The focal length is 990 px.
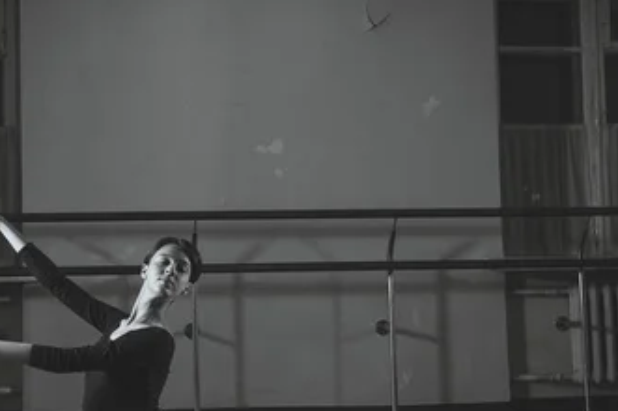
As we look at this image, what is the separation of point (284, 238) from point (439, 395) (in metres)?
1.07

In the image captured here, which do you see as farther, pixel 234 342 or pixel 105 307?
pixel 234 342

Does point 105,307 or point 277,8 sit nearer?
point 105,307

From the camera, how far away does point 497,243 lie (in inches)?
195

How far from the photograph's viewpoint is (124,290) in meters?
4.67

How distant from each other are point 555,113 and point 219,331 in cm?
224

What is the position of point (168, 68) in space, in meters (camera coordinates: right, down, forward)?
(-0.69, -0.67, 4.83)

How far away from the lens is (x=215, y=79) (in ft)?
15.9

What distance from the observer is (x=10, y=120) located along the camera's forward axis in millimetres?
4982

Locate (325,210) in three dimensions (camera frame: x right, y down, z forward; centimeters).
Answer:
(8, 2, 459)

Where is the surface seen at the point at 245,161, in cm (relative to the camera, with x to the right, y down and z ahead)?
(-31, -21, 483)

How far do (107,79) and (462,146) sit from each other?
1.79 metres

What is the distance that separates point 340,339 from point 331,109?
113 centimetres

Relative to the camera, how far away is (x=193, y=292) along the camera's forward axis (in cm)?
436

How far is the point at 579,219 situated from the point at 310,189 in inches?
57.4

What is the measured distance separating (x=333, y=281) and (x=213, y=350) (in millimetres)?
670

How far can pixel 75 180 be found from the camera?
472 centimetres

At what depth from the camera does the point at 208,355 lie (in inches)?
185

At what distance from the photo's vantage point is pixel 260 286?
15.7 feet

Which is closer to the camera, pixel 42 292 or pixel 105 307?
pixel 105 307

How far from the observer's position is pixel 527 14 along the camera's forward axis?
18.2 ft
